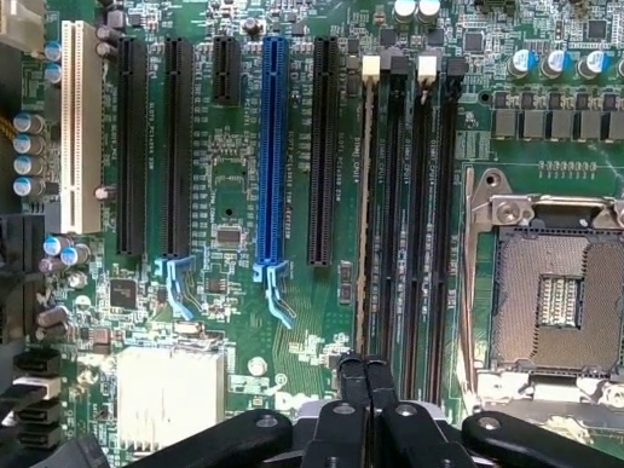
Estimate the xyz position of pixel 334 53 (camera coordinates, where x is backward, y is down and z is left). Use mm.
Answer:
(-184, -70, -9)

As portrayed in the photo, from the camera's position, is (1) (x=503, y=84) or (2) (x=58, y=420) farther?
(2) (x=58, y=420)

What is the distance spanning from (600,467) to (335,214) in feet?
0.426

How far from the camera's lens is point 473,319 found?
190 mm

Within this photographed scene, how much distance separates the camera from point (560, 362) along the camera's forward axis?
18.6 cm

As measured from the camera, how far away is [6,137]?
0.684 ft

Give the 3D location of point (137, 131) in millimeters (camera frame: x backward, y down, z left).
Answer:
(-200, -43, 73)

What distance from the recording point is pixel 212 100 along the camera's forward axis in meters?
0.193

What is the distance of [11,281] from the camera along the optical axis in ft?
0.550

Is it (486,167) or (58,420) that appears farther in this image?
(58,420)

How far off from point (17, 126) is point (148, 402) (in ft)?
0.423

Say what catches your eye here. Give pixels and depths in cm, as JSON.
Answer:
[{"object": "ram", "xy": [365, 224], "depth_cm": 19.2}, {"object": "open socket", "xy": [564, 296], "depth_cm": 18.6}]

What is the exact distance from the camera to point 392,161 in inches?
7.45

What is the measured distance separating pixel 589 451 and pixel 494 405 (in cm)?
10.4

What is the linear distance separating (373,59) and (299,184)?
0.187 feet

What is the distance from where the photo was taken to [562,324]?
0.187m

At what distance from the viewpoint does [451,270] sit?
0.625 ft
